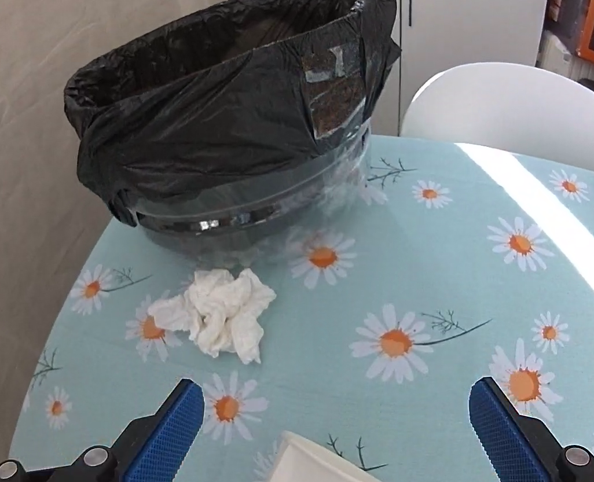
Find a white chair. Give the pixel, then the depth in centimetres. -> (524, 110), 39 cm
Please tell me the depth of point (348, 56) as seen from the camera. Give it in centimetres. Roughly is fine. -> 19 cm.
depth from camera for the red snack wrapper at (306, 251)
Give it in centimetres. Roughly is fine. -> Red snack wrapper not visible.
